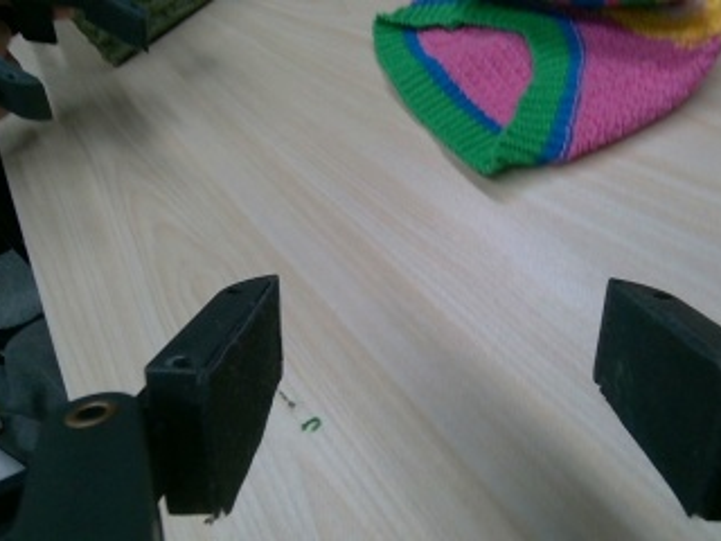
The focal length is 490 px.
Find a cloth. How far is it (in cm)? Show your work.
Location: (557, 77)
Endpoints: (395, 87), (697, 87)
Span in pixels = 697 - 395 = 302 px
Physical span ≈ 12.6 cm
Depth = focal length × physical span / span in pixels = 490 × 12.6 / 302 = 20.4 cm
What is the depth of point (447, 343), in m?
0.161
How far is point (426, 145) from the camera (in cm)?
21.6
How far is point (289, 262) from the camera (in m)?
0.205
